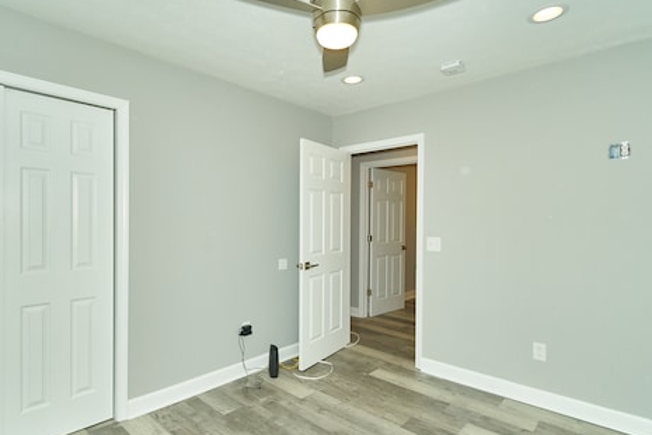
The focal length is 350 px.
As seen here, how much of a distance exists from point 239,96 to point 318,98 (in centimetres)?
80

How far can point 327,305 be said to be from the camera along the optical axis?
3.50m

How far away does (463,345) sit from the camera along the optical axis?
10.3 ft

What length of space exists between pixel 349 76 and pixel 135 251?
2.11 m

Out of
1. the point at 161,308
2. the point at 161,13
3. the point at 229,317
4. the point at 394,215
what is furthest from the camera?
the point at 394,215

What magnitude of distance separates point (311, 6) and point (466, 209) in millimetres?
2276

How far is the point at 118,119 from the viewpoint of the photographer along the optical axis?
7.46 feet

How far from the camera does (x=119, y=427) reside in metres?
2.19

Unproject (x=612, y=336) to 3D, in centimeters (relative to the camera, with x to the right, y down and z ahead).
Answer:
(192, 81, 257)

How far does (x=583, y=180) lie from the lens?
2.68 meters

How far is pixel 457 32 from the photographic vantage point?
7.40 ft

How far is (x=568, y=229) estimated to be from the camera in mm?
2722

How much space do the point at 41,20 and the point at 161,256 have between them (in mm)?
1623

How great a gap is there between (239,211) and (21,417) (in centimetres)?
197

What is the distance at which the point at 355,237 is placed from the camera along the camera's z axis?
204 inches

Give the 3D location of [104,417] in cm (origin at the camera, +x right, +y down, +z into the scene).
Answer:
(-152, 136, 223)

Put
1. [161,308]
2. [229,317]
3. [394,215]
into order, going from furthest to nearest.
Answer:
[394,215] → [229,317] → [161,308]

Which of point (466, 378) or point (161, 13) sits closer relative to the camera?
point (161, 13)

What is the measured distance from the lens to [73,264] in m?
2.10

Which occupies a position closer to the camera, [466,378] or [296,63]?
[296,63]

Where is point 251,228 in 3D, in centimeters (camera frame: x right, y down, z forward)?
(-70, 10, 316)

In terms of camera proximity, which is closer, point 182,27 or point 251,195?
point 182,27

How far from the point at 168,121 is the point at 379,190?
3.43 meters
